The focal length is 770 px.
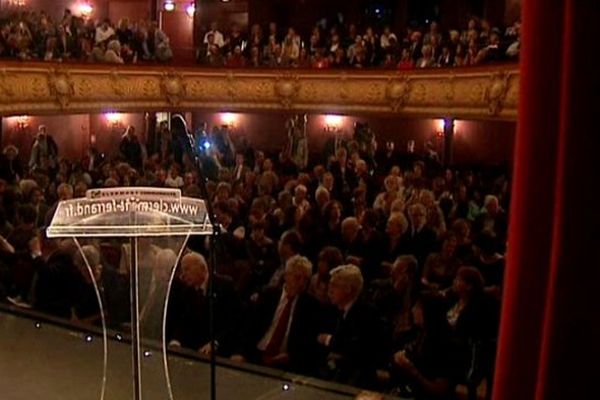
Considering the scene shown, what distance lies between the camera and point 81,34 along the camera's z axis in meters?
13.4

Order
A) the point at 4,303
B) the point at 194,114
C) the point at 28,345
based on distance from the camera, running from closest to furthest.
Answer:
the point at 28,345 < the point at 4,303 < the point at 194,114

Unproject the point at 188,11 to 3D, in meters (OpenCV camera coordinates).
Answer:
(-2.68, -4.53, 18.41)

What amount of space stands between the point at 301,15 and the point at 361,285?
14.6 m

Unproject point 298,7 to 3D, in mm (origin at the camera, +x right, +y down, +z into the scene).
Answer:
(-35, -4468, 17781)

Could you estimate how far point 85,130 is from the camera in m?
16.2

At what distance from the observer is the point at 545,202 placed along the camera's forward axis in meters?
1.04

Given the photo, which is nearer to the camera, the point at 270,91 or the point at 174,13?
the point at 270,91

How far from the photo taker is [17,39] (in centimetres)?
1188

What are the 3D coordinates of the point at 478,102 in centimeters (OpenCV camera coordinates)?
(272, -149, 1169)

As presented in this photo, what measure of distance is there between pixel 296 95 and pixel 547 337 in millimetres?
13438

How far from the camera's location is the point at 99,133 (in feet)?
53.7

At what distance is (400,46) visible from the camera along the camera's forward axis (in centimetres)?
1358

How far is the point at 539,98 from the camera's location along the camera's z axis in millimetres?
1045

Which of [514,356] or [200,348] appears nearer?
[514,356]

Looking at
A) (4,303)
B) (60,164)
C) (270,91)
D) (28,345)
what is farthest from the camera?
(270,91)

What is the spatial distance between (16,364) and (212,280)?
1.91 m

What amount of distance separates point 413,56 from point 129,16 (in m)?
8.11

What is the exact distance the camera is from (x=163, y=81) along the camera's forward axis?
14.4 meters

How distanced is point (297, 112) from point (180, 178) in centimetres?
509

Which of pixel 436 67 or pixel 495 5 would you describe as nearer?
pixel 436 67

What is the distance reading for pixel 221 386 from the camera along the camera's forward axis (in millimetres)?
3350

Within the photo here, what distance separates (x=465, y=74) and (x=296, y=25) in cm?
697
